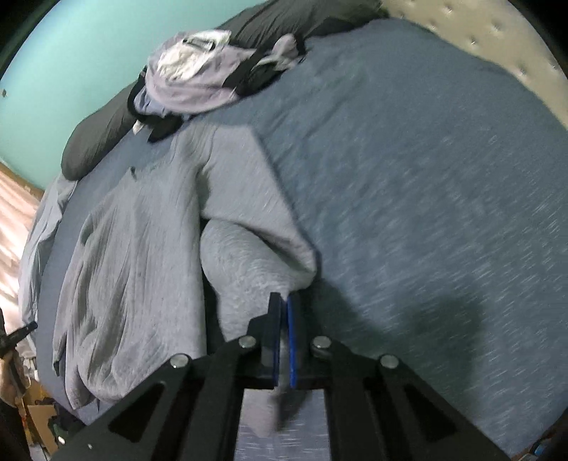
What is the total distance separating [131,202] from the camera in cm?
39.8

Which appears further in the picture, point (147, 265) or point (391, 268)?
point (147, 265)

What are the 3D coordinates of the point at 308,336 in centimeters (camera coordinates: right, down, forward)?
(1.1, 3.9, 8.7)

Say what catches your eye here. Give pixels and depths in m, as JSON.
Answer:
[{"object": "sweatshirt", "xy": [138, 255], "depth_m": 0.308}]

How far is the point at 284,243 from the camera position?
0.235 m

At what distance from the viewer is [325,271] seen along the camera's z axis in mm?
213

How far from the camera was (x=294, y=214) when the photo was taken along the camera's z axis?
0.853 feet

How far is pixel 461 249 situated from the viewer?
0.528 ft

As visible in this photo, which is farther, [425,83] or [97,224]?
[97,224]

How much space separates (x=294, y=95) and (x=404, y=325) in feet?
1.465

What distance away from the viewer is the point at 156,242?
1.017 feet

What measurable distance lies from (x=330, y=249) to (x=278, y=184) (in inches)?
4.80

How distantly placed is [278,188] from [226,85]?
39.3cm

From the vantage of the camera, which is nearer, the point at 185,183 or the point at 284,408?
the point at 284,408

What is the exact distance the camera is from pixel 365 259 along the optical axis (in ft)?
0.664

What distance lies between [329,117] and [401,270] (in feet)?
0.881

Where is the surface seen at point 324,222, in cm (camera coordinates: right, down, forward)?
(4.7, -2.4, 23.9)

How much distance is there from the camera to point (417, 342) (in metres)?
0.150
